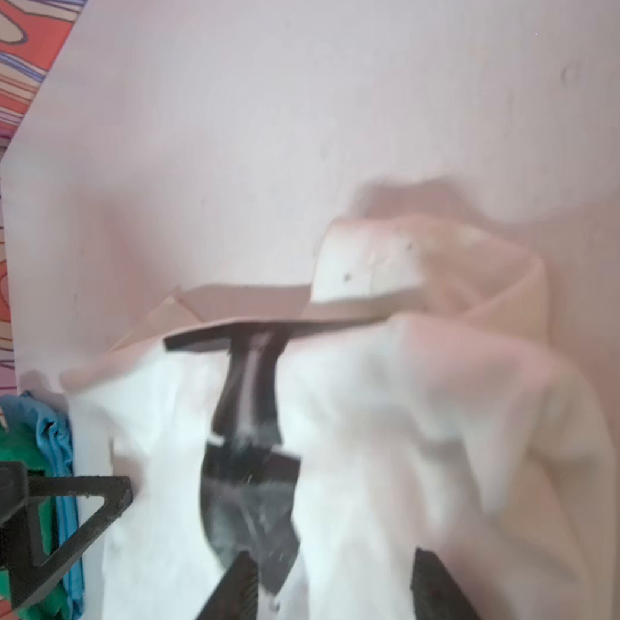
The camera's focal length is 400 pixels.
How far is the shirt near (399, 454) from me, looking through this camera?
[A] 5.2 centimeters
[B] 21.0 centimeters
[C] 42.4 centimeters
[D] 10.4 centimeters
[D] 10.4 centimeters
in gripper frame, up/down to the shirt near (399, 454) (cm)?
up 1.7 centimeters
Measure the sideways offset of the shirt near (399, 454) from the jaws. I need it in cm.
right 1.9 centimeters
